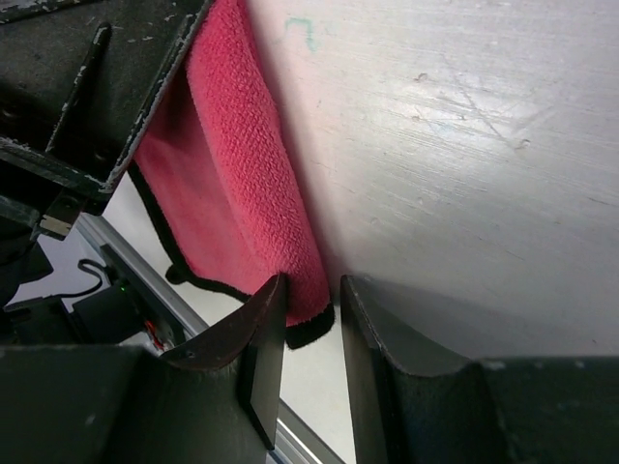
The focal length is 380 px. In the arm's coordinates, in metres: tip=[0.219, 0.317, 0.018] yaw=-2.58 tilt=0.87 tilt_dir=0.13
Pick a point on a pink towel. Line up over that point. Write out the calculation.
Pink towel: pixel (233, 207)
Spot straight below the gripper: (313, 283)
Gap right in the picture ≈ -0.027 m
Gap up in the picture ≈ 0.029 m
Picture right, in the arm's axes = (cos(yaw), sin(yaw)) = (cos(-2.58), sin(-2.58)) = (-0.846, -0.533)
Picture up, in the arm's axes = (-sin(yaw), cos(yaw)) = (0.533, -0.846)
Move = gap right × picture right + gap up × picture up = -0.027 × (-0.846, -0.533) + 0.029 × (0.533, -0.846) = (0.038, -0.010) m
New position = tip + move = (0.219, 0.317) + (0.038, -0.010) = (0.257, 0.307) m
Length of the move = √(0.038² + (-0.010)²) = 0.039 m
Lined up before moving (within 0.02 m)? 0.039 ≥ 0.02, so no
